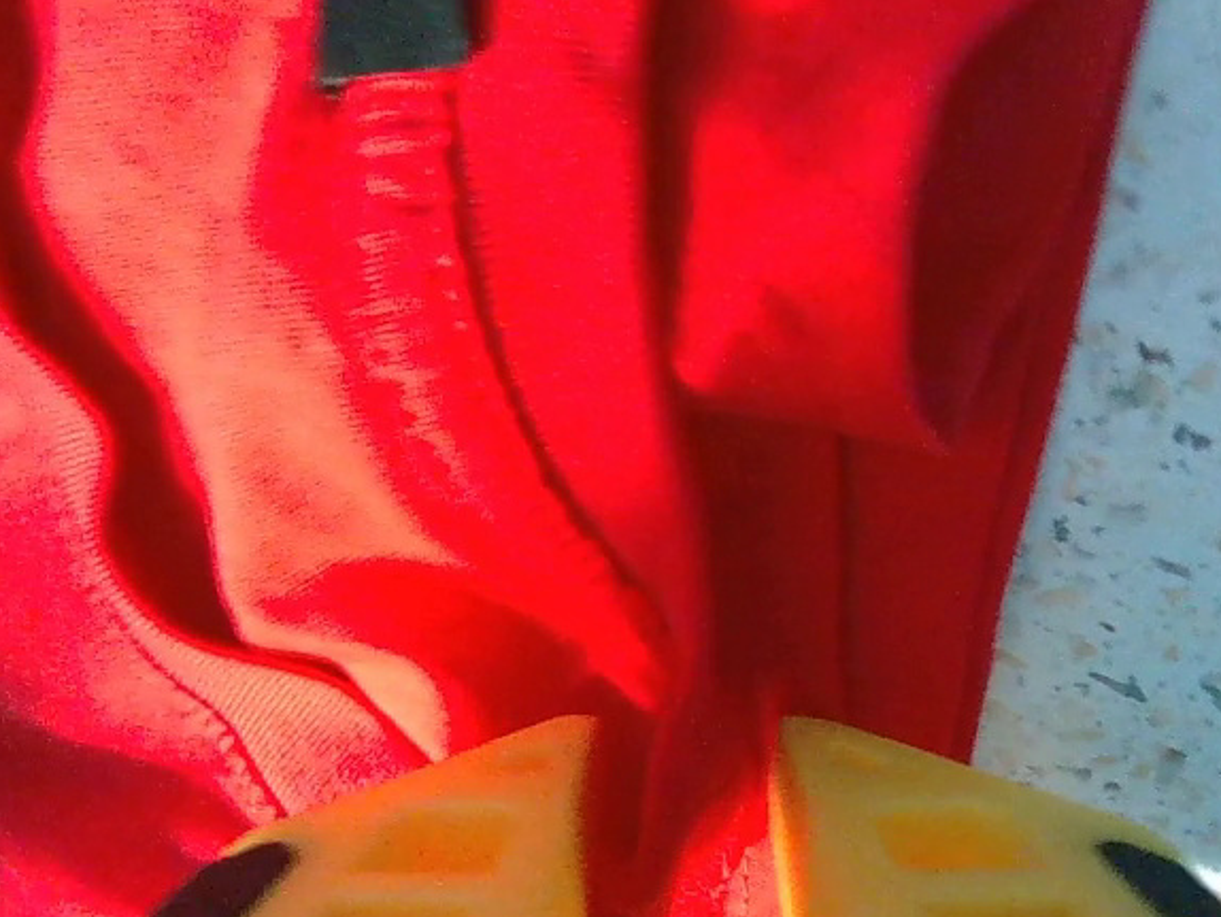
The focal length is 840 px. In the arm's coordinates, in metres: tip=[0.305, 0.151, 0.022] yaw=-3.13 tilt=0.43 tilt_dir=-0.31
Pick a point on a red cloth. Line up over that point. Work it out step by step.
Red cloth: at (598, 369)
Going straight down, the gripper lands at: (687, 756)
Error right in the image: about -0.008 m
Error up in the image: about 0.044 m
Image right, in the arm's axes = (cos(yaw), sin(yaw)) = (cos(-3.13), sin(-3.13)) = (-1.000, -0.012)
Image up, in the arm's axes = (-sin(yaw), cos(yaw)) = (0.012, -1.000)
Move = error right * image right + error up * image up = -0.008 * (-1.000, -0.012) + 0.044 * (0.012, -1.000) = (0.009, -0.044) m
Goal = tip + move = (0.305, 0.151) + (0.009, -0.044) = (0.314, 0.107) m
Length of the move = sqrt(0.009^2 + (-0.044)^2) = 0.045 m
Lined up to begin with (within 0.02 m)? 0.045 >= 0.02, so no
